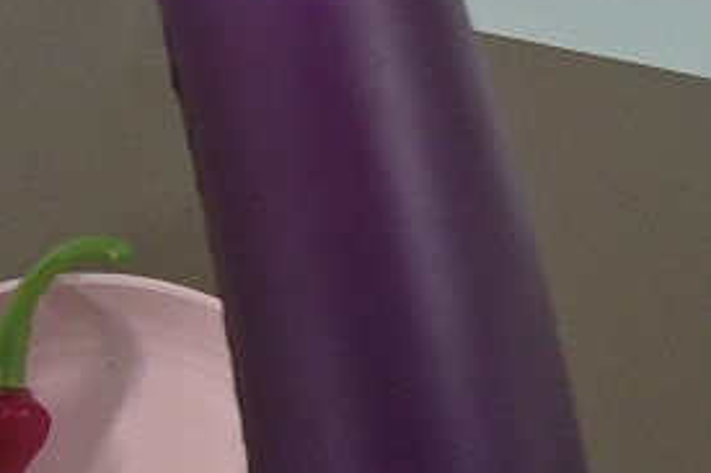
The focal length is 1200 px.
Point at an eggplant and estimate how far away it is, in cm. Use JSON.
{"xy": [371, 365], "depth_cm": 10.1}
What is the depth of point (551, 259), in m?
0.34
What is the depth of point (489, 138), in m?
0.11
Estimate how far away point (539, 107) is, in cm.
35.1
